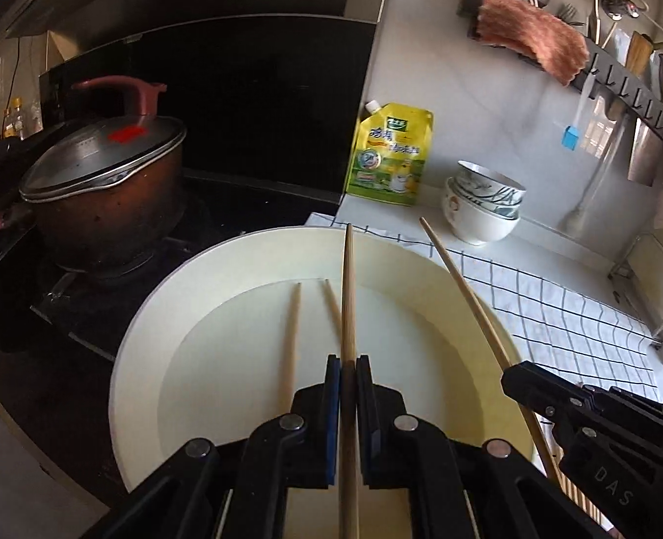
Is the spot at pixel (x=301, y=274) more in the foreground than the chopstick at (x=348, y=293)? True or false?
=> False.
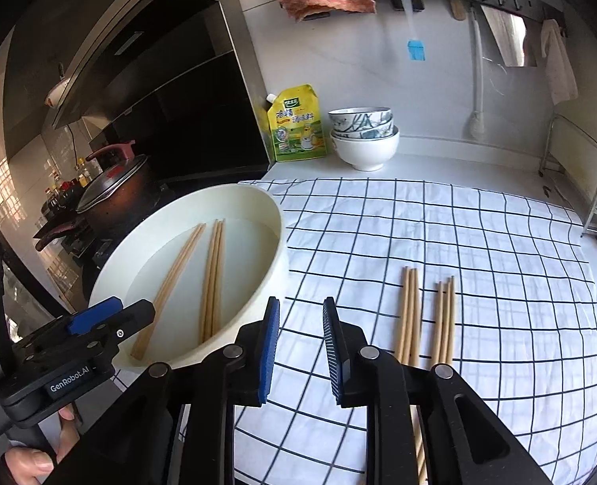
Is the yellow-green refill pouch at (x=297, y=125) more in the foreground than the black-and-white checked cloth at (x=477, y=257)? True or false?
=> False.
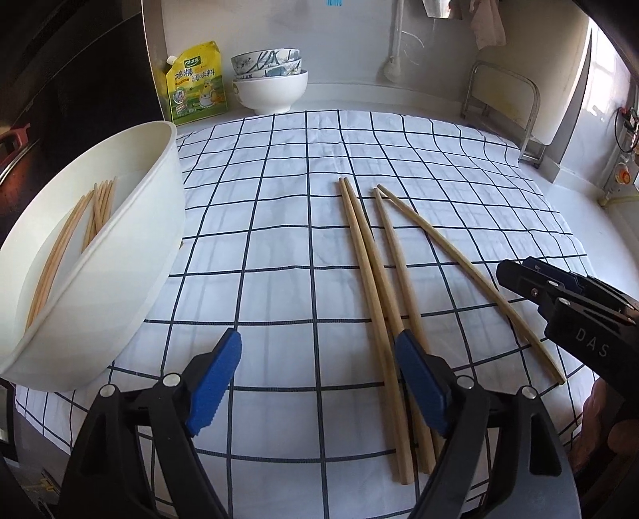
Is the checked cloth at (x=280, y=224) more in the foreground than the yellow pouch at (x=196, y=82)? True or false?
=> True.
